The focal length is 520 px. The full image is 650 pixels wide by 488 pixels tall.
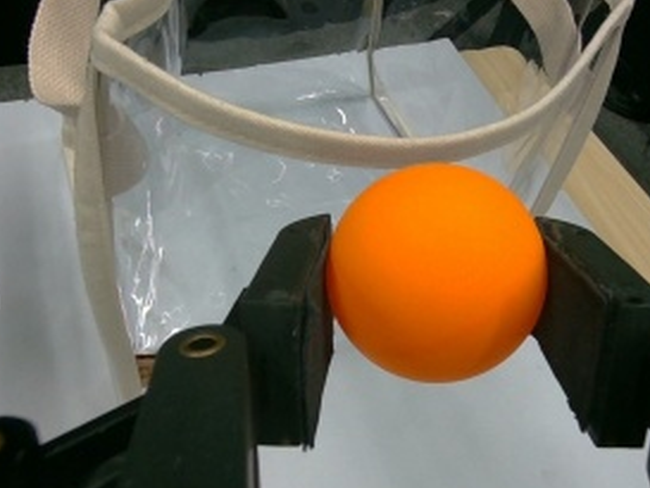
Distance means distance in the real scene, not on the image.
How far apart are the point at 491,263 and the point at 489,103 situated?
1.417 feet

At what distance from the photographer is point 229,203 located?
14.81 inches

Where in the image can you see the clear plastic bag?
(244, 194)

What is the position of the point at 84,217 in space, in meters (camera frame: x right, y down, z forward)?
(-0.079, -0.009, 0.183)

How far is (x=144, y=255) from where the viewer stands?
349 mm

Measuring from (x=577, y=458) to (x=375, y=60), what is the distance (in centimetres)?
36.1

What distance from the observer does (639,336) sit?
0.065 meters

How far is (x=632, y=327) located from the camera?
0.065m

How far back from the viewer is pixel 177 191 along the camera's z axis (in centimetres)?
37.8

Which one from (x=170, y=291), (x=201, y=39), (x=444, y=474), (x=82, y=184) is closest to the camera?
(x=82, y=184)

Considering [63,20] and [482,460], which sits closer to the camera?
[63,20]

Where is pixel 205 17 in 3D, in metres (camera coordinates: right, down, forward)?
(-0.082, -0.158, 0.369)

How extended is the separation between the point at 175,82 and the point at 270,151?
28 millimetres

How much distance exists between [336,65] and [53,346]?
31.3 centimetres

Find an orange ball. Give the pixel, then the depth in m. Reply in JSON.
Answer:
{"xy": [434, 270], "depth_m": 0.075}

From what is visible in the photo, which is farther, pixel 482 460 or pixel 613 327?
pixel 482 460

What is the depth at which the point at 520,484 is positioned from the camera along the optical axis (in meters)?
0.284

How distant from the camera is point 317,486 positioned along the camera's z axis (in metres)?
0.280

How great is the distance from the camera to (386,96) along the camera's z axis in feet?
1.465
